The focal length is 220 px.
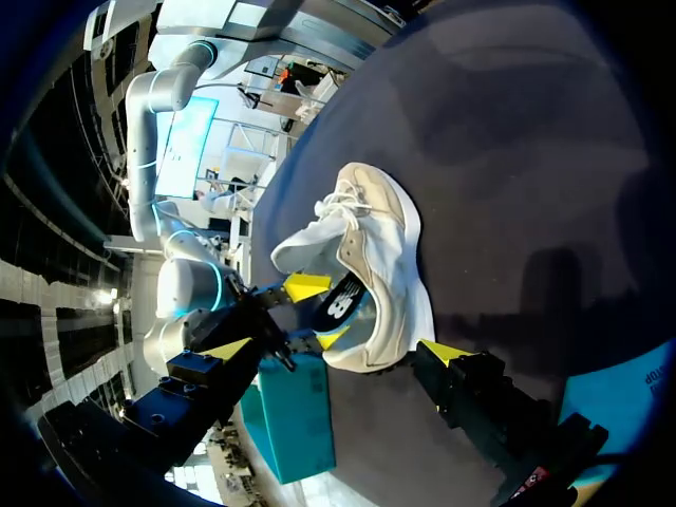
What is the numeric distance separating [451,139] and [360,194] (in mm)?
141

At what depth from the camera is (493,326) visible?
17.5 cm

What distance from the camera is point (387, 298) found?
208 millimetres

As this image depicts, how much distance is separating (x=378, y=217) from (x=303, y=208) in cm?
34.7

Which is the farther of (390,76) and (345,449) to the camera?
(345,449)

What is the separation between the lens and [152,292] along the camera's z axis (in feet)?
16.705

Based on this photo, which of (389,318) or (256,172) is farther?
(256,172)

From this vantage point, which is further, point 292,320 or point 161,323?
point 292,320

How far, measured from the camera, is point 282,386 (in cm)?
36.0

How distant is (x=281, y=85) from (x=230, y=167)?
207.3 cm

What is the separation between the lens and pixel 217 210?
144.14 inches

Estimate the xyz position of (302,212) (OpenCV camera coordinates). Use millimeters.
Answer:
(-85, -118, 563)

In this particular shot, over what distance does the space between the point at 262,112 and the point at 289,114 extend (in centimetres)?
68.8

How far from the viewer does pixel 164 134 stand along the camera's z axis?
135.9 cm

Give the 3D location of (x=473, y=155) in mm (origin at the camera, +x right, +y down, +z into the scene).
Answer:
(158, -118, 201)

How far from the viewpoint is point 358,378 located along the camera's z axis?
13.24 inches

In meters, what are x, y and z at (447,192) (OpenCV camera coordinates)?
(0.132, -0.078, 0.234)

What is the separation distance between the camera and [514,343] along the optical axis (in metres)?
0.152

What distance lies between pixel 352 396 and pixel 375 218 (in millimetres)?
308

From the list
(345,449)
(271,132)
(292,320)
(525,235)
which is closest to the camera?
(525,235)

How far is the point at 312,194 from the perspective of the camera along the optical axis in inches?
20.67

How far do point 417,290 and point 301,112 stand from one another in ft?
8.732

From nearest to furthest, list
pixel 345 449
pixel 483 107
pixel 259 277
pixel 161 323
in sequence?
1. pixel 483 107
2. pixel 161 323
3. pixel 345 449
4. pixel 259 277
